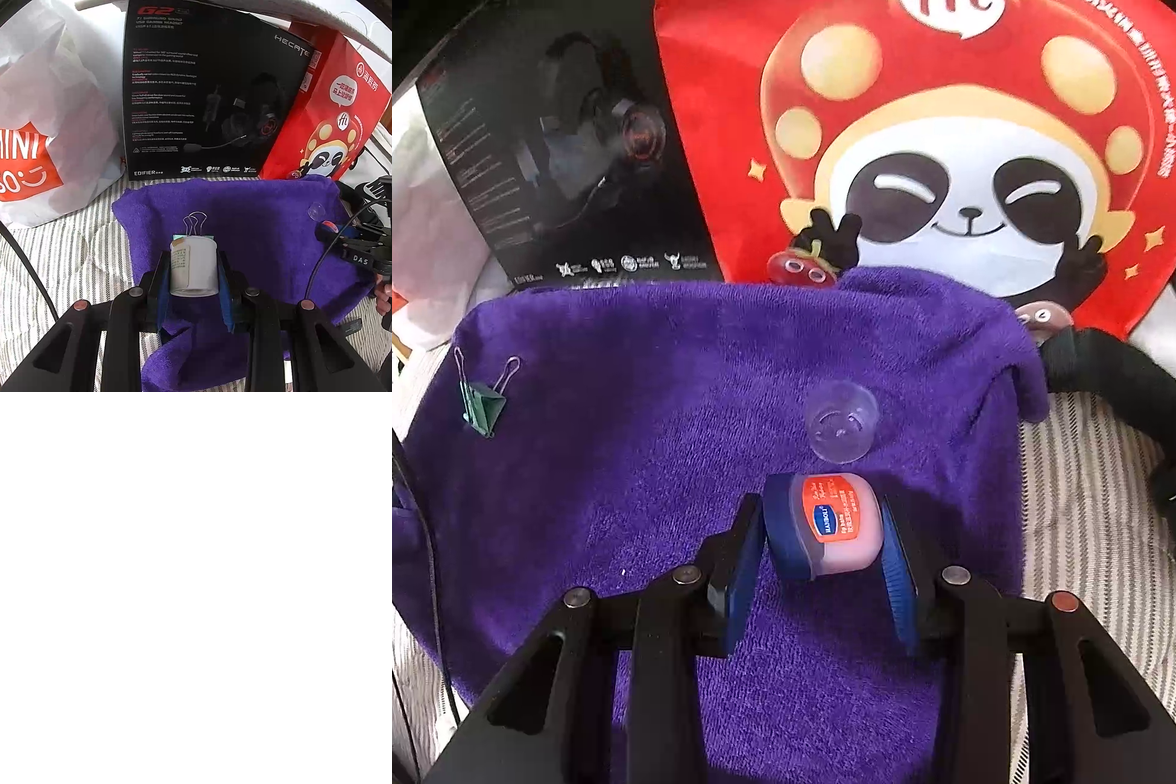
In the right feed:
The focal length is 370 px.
Input: Based on this photo, what's the distance between the towel near [634, 453] and the spot at pixel [1015, 222]? In centimetres, please.
Output: 18.4 centimetres
Input: Quick one: depth of the red panda bag near [965, 150]? In centimetres, please.
Output: 9.6 centimetres
Input: camera to the spot at pixel [828, 701] distance pls
In centimetres, please.
Output: 9.2 centimetres
Input: Distance from camera: which is greater, the blue lid near [785, 527] or the spot at pixel [709, 493]?
Output: the spot at pixel [709, 493]
Input: How much is the distance from the spot at pixel [709, 493] to the spot at pixel [932, 251]? In centimetres, please.
Output: 13.0 centimetres
Input: How far does the spot at pixel [1015, 222] lie from the point of view of this shot? In centimetres, please.
Output: 11.0 centimetres
Input: Say the depth of the towel near [634, 453]. In centimetres, please.
Output: 15.3 centimetres
Input: Between the spot at pixel [543, 479] and the spot at pixel [654, 249], which is further from where the shot was taken?
Output: the spot at pixel [654, 249]
